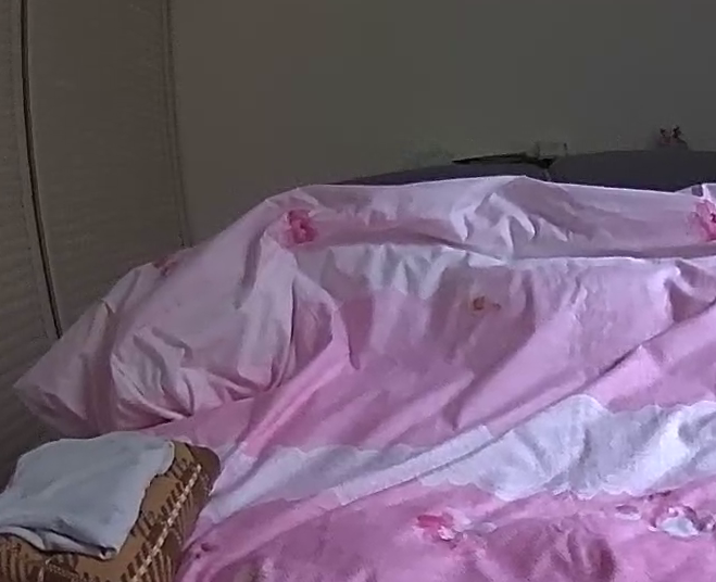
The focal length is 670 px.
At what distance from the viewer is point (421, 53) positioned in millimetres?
2484

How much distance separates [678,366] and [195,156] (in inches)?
92.17

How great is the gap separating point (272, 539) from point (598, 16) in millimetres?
2363

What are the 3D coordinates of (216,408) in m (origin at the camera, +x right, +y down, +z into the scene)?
(-0.181, 0.141, 0.833)

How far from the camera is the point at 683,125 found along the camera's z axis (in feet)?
7.501

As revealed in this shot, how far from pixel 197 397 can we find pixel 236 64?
2.061 meters

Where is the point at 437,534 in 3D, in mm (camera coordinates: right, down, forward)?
(66, 208, 542)

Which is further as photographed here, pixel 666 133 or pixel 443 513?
pixel 666 133

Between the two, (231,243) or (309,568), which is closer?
(309,568)

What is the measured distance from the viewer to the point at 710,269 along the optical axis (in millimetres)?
822

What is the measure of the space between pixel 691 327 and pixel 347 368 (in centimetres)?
44.7

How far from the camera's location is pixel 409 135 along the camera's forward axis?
8.349 ft

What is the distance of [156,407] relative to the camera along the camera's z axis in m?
0.870

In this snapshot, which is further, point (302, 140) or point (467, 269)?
point (302, 140)

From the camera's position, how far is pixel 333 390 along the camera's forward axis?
0.856m

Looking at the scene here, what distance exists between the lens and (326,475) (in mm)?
689

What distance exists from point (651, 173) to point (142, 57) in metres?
1.870

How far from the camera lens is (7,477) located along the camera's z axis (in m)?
1.531

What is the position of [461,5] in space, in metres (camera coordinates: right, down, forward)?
(0.330, -1.125, 2.421)

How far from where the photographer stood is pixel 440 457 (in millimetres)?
656

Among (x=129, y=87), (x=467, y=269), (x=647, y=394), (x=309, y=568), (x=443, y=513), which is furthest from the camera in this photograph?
(x=129, y=87)

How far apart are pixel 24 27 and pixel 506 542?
6.407ft

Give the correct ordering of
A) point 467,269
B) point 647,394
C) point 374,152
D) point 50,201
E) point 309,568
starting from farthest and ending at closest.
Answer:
point 374,152, point 50,201, point 467,269, point 647,394, point 309,568
